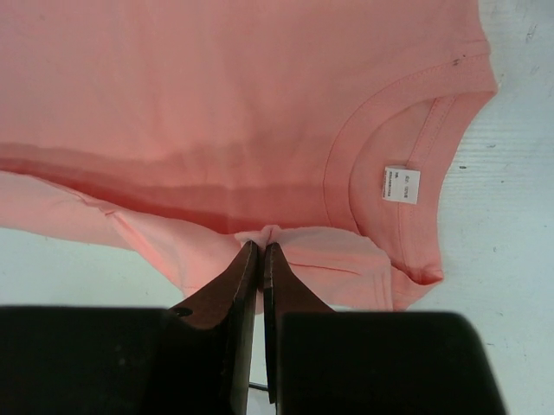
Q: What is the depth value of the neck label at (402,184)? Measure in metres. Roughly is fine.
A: 0.25
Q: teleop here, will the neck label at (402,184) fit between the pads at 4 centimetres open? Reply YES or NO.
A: YES.
